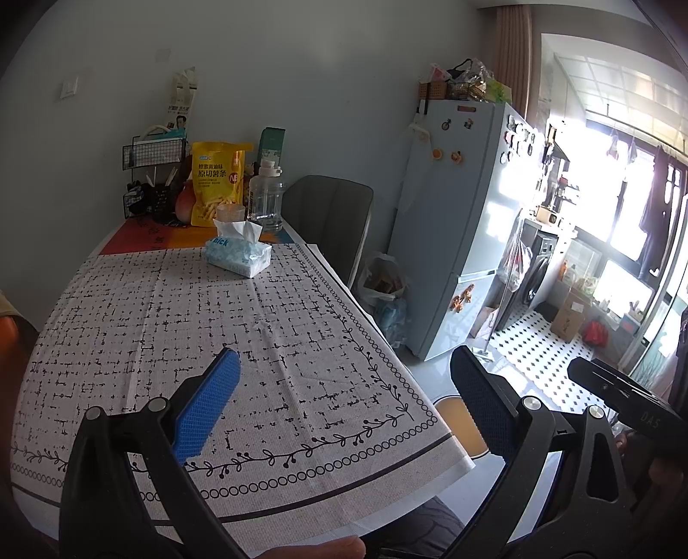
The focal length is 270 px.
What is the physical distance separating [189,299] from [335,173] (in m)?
1.00

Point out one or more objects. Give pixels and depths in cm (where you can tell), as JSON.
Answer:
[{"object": "clear water bottle", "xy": [267, 196]}, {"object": "yellow snack bag", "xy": [217, 189], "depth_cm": 76.1}, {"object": "wire rack", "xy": [155, 172]}, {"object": "blue tissue pack", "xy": [239, 256], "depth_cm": 55.4}, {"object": "patterned grey cloth", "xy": [181, 327], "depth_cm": 38.3}, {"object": "small glass", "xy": [230, 213]}]

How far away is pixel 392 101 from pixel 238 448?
1489 mm

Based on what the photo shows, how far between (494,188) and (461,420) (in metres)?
0.98

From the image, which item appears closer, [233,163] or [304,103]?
[233,163]

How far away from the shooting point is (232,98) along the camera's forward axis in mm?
853

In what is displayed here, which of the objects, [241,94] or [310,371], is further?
[241,94]

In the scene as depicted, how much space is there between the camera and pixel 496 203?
1.08 metres

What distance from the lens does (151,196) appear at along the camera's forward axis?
30.34 inches

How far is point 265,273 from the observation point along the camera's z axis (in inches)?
23.60

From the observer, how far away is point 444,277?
4.150ft

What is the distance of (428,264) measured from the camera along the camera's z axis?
4.404ft

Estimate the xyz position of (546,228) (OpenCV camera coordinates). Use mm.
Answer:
(1503, -345, 1511)

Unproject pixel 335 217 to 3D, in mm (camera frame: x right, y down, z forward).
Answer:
(-32, -243, 1090)

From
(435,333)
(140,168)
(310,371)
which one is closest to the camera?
(310,371)

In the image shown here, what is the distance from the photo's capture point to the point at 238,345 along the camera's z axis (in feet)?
1.26

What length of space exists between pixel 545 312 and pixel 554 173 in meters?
1.60

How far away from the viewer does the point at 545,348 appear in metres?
1.74
